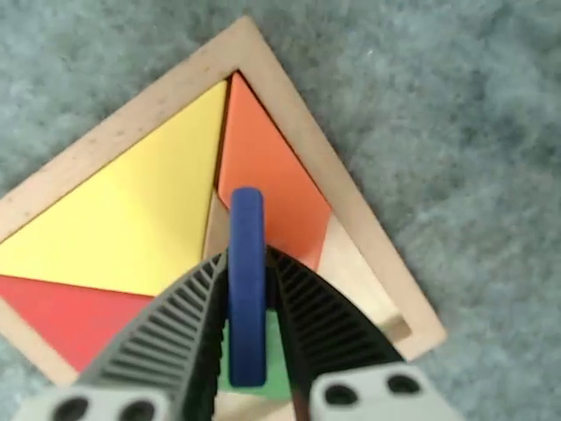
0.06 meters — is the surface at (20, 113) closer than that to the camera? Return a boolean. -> false
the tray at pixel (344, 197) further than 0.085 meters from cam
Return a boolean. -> true
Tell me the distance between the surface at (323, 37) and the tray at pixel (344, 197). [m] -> 0.045
